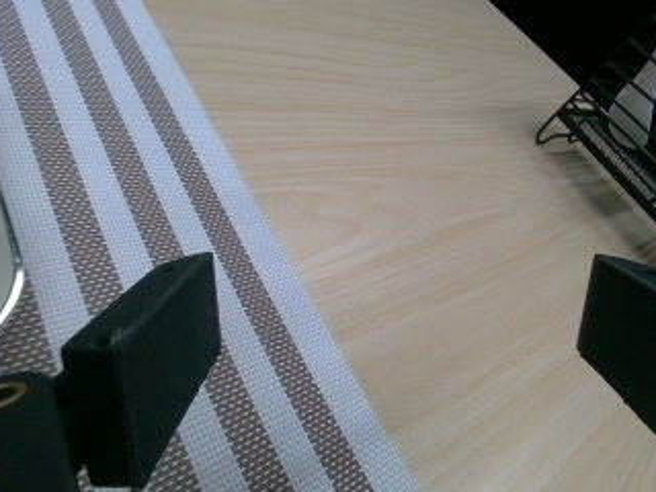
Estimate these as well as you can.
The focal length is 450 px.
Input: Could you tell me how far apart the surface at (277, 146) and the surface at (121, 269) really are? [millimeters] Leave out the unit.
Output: 101
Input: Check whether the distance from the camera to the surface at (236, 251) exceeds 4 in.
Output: Yes
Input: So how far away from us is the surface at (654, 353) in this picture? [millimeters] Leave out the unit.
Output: 73
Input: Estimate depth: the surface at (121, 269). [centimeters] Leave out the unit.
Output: 15
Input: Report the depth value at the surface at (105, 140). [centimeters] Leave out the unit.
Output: 18
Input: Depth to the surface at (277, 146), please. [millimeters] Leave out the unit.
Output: 223
